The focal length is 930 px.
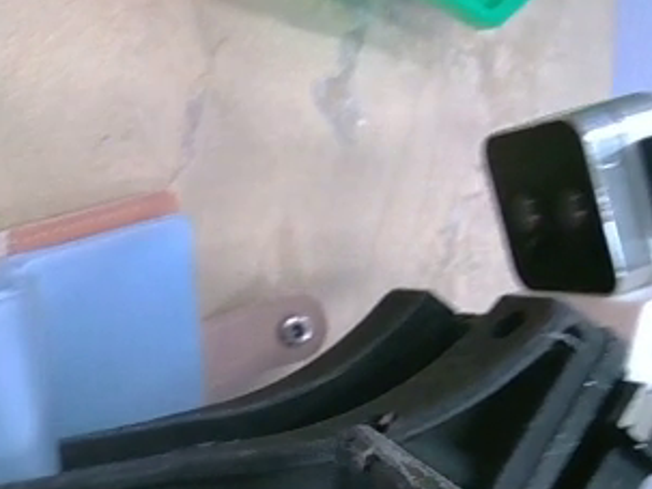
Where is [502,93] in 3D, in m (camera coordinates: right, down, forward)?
(0.081, -0.071, 0.466)

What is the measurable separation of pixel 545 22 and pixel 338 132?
228mm

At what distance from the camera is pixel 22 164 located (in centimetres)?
20.3

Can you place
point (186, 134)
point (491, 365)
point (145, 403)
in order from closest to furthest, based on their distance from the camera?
point (491, 365)
point (145, 403)
point (186, 134)

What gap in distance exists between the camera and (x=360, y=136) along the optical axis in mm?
344

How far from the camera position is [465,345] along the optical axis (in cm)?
18.8

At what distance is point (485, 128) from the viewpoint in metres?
0.45

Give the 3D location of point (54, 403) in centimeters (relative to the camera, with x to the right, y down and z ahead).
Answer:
(-6.0, 3.5, 19.8)

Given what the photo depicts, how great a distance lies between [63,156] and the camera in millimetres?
215

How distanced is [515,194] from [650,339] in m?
0.05

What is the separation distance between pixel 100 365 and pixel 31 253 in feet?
0.10

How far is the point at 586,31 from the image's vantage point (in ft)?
1.90

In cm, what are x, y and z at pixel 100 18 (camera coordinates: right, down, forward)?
(-5.6, -5.5, 22.4)

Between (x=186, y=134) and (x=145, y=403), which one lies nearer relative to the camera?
(x=145, y=403)

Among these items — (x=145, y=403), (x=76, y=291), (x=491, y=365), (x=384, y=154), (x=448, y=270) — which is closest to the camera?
(x=491, y=365)

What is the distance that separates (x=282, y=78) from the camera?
29.8 cm

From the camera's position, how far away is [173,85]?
0.819 feet

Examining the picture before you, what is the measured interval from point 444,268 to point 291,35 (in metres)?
0.15

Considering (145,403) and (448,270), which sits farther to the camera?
(448,270)

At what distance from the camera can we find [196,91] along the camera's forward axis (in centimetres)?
25.9

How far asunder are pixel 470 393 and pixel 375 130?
195 mm

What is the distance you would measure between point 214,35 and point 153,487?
14.4 centimetres

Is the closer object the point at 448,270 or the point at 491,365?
the point at 491,365
